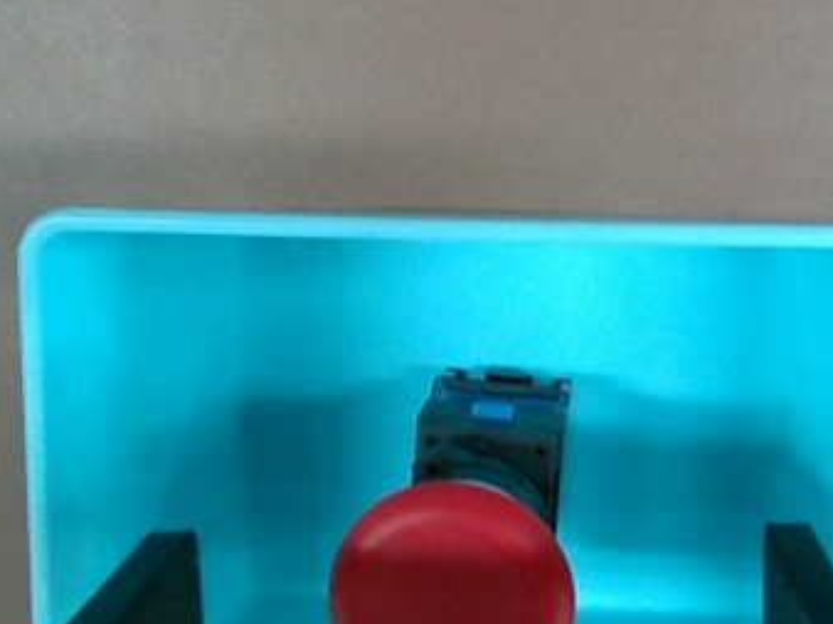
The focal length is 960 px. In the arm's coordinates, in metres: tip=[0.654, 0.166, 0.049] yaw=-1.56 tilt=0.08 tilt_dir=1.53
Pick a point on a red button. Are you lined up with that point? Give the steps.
Red button: at (454, 600)
Going straight down, the gripper lands at: (487, 549)
Gap right in the picture ≈ -0.002 m
Gap up in the picture ≈ 0.000 m
Picture right, in the arm's axes = (cos(yaw), sin(yaw)) = (cos(-1.56), sin(-1.56)) = (0.011, -1.000)
Picture up, in the arm's axes = (-sin(yaw), cos(yaw)) = (1.000, 0.011)
Move = gap right · picture right + gap up · picture up = -0.002 · (0.011, -1.000) + 0.000 · (1.000, 0.011) = (0.000, 0.002) m
New position = tip + move = (0.654, 0.166) + (0.000, 0.002) = (0.654, 0.168) m
Distance to move = √(0.000² + 0.002²) = 0.002 m
Lined up (within 0.02 m)? 0.002 < 0.02, so yes
